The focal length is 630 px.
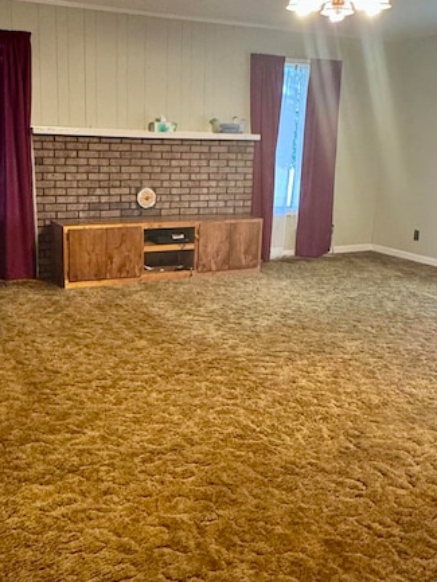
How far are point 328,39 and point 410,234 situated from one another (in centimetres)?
237

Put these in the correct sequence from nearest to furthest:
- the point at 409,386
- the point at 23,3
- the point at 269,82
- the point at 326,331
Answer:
the point at 409,386 → the point at 326,331 → the point at 23,3 → the point at 269,82

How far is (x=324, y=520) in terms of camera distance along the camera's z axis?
233 cm

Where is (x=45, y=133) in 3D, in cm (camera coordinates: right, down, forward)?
(-157, -142, 569)

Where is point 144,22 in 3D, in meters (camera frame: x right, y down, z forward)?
(-0.71, -2.56, 6.04)

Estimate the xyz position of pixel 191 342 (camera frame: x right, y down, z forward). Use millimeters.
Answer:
(-184, 344, 4246)

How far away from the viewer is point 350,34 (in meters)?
6.96

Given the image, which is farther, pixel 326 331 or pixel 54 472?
pixel 326 331

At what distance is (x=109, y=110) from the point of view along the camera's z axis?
6.05m

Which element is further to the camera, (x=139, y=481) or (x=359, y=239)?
(x=359, y=239)

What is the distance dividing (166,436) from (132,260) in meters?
3.11

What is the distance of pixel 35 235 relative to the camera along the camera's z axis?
5831 millimetres

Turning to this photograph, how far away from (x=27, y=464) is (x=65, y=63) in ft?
13.9

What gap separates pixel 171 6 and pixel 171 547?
4873 mm

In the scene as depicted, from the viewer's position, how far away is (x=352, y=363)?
12.9ft

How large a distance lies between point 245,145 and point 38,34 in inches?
92.2

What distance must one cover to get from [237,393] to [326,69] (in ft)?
15.9

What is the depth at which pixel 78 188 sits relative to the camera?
5966mm

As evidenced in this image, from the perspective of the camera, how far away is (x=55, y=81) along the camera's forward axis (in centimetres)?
574

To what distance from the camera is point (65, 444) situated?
2.79 meters

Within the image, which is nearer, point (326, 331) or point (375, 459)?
point (375, 459)

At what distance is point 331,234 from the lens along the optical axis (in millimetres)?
7559

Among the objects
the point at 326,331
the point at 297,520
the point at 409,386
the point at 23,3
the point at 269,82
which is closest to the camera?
the point at 297,520
